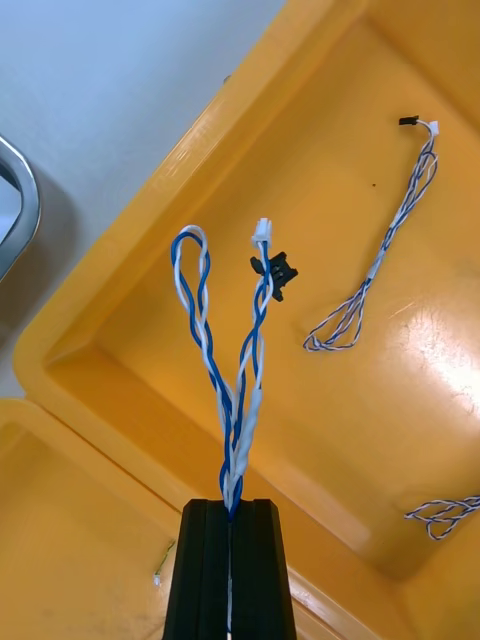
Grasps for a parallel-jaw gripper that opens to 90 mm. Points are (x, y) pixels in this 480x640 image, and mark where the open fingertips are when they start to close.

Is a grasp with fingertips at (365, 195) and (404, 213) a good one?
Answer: No

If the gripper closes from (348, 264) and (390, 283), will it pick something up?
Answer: Yes

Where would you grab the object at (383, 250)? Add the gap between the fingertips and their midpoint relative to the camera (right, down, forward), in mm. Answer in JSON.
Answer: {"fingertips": [[356, 252], [395, 268]], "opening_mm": 28, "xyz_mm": [93, -39, 255]}

